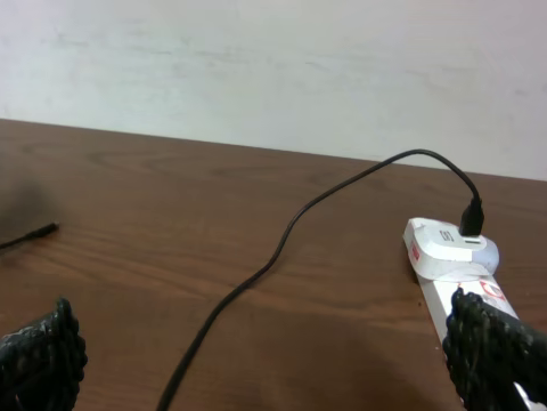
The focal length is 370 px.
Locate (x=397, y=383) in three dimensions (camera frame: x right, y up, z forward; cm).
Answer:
(8.9, -12.8, 27.1)

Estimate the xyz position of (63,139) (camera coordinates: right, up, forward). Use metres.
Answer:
(-0.346, 0.108, 0.589)

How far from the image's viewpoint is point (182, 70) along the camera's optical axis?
566 mm

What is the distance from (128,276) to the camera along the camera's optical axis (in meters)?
0.338

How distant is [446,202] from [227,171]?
30.4 cm

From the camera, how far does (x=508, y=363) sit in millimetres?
75

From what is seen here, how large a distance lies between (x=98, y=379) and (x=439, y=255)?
284 mm

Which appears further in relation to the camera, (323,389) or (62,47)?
(62,47)

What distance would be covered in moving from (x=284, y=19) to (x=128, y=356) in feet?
1.522

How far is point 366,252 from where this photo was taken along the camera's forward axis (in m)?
0.400

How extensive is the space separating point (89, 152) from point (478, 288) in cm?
53.6

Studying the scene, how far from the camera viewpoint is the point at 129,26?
0.541 m

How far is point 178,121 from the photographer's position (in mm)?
609

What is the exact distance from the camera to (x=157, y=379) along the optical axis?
0.255m

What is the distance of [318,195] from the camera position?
495 millimetres

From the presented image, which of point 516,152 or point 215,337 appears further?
point 516,152

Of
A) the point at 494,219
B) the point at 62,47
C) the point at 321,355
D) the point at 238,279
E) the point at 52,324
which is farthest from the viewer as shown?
the point at 62,47

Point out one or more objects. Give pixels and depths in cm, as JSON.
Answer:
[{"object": "pale wall", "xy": [260, 69], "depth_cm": 55.4}]
